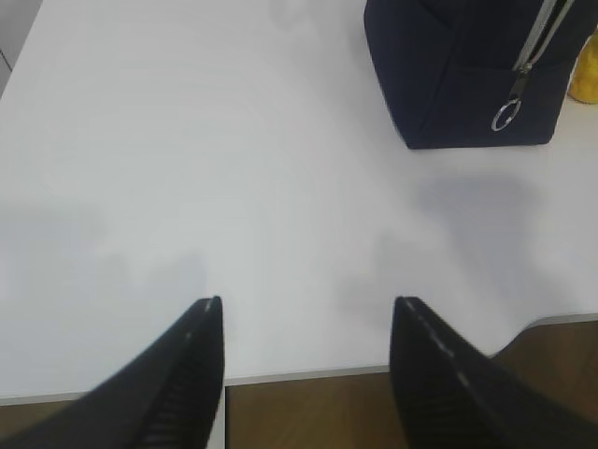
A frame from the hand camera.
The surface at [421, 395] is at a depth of 100 mm.
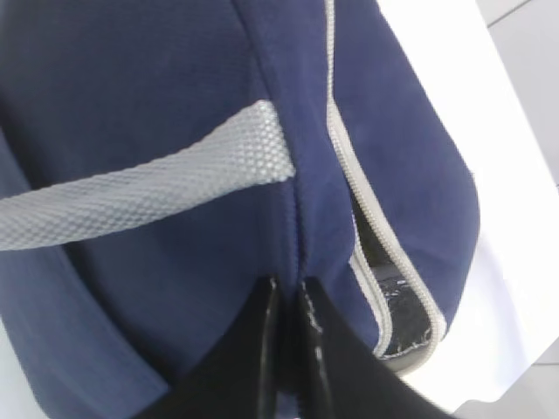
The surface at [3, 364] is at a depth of 209 mm.
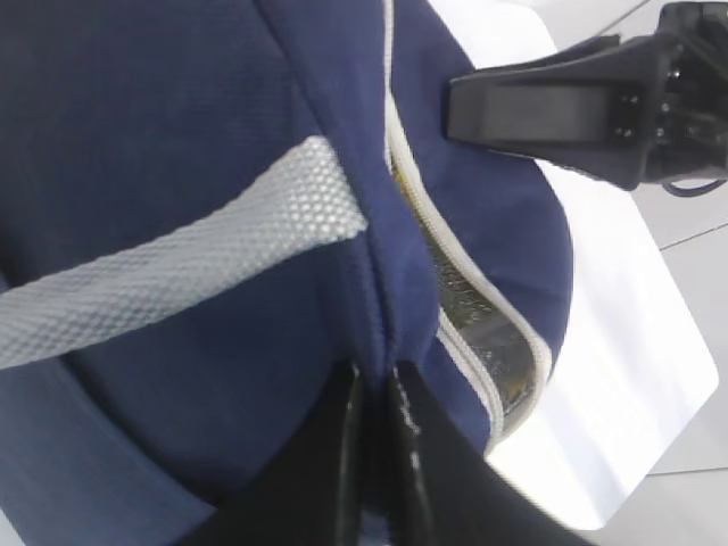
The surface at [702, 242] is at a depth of 885 mm.
